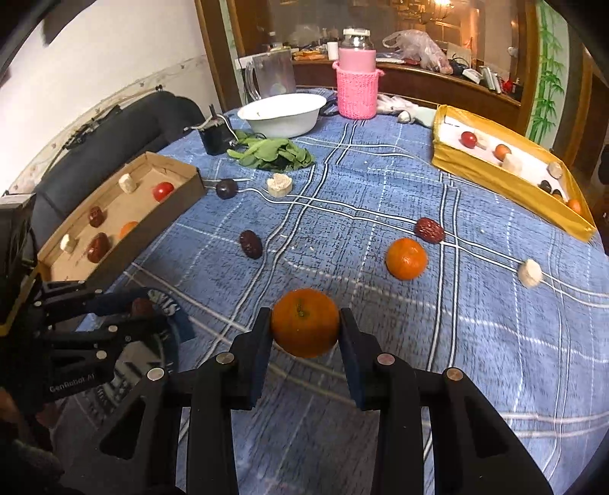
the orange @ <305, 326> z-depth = 10 centimetres
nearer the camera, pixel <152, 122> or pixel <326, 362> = Pixel <326, 362>
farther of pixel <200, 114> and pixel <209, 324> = Pixel <200, 114>
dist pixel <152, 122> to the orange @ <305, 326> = 121 centimetres
